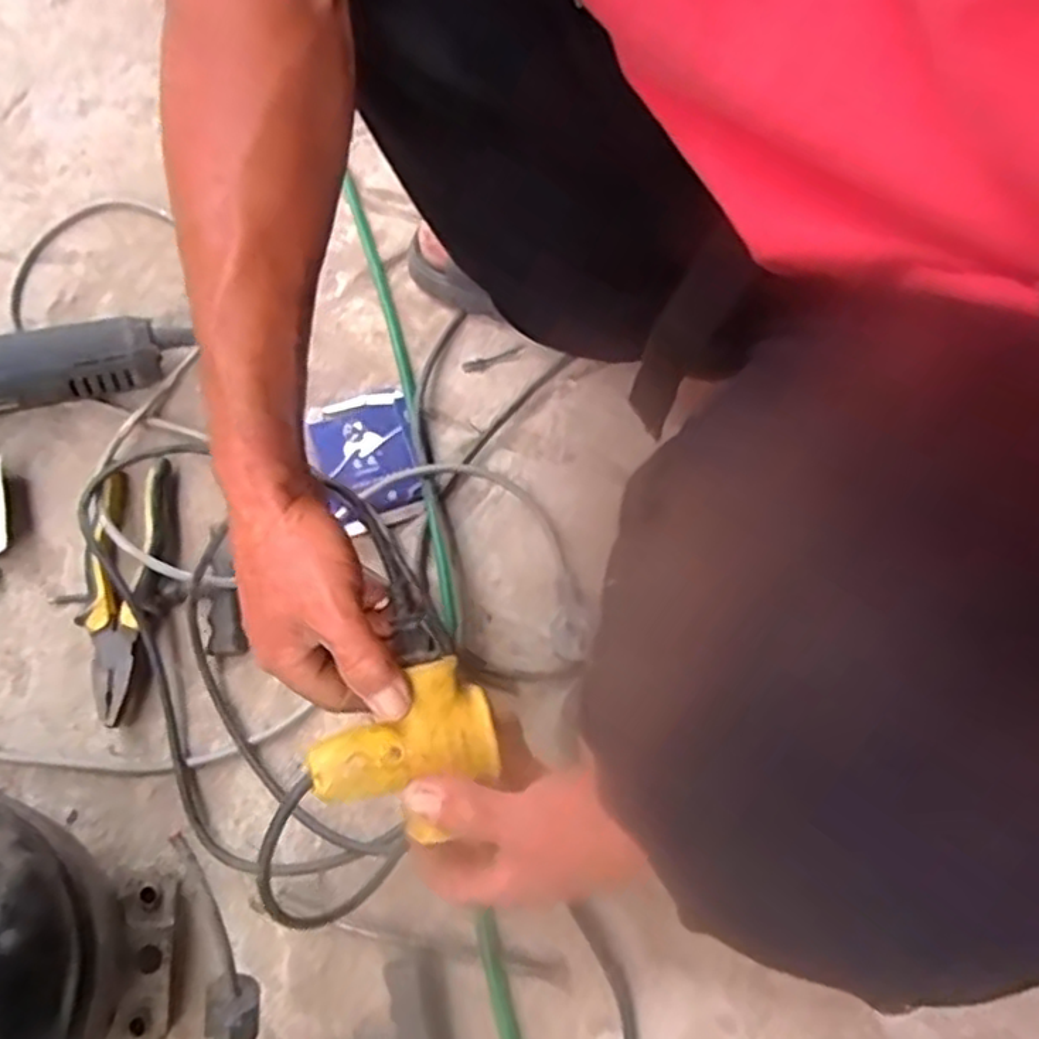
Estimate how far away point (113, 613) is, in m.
0.587
